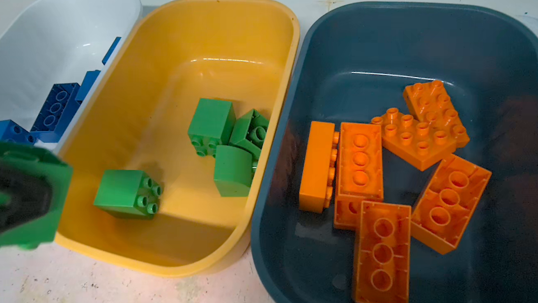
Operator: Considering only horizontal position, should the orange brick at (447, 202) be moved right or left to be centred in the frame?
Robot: left
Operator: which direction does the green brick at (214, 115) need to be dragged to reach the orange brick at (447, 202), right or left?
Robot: right
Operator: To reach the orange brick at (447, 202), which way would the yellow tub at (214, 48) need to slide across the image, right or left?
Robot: right
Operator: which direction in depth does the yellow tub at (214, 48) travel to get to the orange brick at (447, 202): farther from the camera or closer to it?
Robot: closer
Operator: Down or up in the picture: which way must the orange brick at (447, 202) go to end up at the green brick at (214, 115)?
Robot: up
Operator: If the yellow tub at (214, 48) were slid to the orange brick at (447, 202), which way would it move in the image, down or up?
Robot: down
